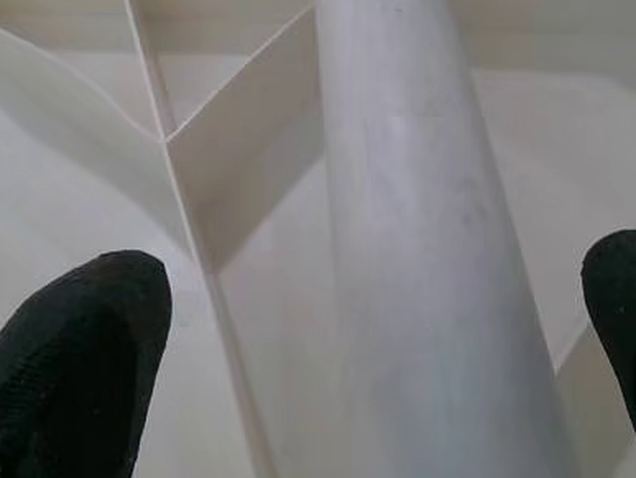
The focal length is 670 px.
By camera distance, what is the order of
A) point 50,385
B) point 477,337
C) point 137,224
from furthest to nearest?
1. point 137,224
2. point 477,337
3. point 50,385

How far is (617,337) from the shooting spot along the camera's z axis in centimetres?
9.2

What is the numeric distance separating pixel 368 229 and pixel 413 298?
0.020m

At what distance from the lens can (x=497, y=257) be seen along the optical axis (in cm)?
11.3

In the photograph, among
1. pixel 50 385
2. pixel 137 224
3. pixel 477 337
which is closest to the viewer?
pixel 50 385

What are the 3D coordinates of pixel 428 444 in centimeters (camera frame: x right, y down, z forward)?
(1.5, 2.8, 9.2)

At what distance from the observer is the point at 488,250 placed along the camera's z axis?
113 mm

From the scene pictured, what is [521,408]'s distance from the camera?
9.2 cm

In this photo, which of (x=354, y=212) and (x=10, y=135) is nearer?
(x=354, y=212)

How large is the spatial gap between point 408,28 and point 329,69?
0.020 metres

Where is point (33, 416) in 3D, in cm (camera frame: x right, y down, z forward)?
(-2.7, 1.7, 6.5)

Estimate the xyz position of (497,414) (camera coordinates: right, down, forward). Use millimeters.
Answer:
(24, 23, 91)

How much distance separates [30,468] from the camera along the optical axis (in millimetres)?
65

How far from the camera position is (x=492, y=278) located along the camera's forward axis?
107 mm

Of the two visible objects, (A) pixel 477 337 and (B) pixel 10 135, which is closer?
(A) pixel 477 337

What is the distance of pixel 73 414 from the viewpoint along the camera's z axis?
72 millimetres

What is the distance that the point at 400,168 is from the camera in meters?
0.124

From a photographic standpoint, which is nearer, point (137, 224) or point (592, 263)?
point (592, 263)

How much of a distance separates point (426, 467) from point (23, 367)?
53mm

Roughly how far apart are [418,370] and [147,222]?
0.390ft

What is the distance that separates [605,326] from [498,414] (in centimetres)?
2.1

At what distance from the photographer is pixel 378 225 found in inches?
4.71

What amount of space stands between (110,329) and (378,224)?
2.16 inches
